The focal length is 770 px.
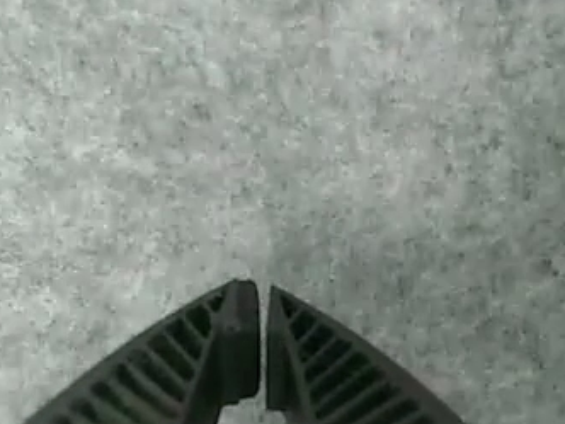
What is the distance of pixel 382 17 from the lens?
0.14 metres

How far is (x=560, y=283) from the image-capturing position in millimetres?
137

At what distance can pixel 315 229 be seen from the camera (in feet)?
0.46

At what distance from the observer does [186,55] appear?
0.14 metres

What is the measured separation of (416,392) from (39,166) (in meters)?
0.08

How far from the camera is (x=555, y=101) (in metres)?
0.14

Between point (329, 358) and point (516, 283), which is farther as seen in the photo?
point (516, 283)

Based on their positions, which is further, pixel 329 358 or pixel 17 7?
pixel 17 7

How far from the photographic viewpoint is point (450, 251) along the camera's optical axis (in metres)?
0.14

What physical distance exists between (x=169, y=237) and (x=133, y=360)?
0.110ft

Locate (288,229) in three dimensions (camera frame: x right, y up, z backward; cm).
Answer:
(0.1, -0.3, -14.0)

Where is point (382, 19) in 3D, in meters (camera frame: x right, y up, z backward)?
(0.019, 0.036, -0.141)

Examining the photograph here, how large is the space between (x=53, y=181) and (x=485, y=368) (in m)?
0.09

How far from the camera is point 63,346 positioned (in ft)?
0.46

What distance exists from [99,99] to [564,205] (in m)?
0.09

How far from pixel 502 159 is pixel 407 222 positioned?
0.02 metres

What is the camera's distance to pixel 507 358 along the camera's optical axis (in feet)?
0.45

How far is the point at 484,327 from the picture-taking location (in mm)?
137

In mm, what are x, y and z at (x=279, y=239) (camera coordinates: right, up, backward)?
(0, -5, -139)

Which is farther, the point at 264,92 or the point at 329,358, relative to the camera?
the point at 264,92

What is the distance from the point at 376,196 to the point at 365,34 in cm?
3.0
